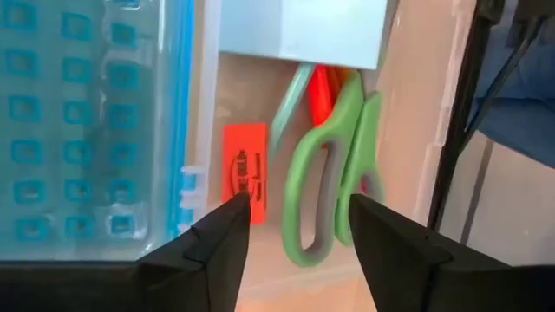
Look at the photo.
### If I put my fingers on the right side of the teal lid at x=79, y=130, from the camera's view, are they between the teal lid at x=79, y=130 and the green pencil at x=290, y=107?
yes

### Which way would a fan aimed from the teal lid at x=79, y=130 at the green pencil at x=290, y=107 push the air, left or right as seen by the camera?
right

